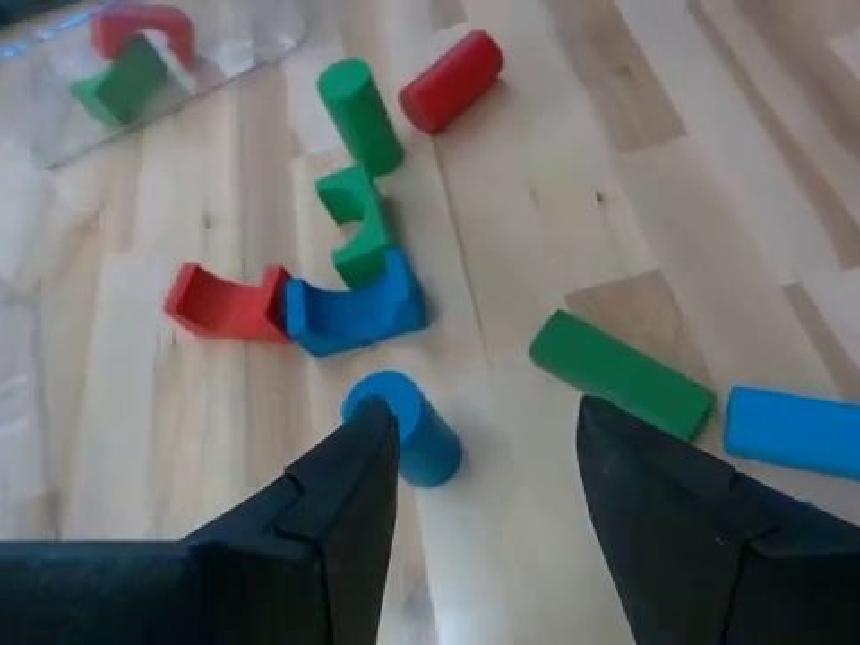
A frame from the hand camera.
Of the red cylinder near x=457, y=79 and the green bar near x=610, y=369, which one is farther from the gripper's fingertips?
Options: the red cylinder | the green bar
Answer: the red cylinder
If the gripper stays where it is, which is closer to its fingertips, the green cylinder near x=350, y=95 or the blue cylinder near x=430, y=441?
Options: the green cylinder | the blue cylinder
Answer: the blue cylinder
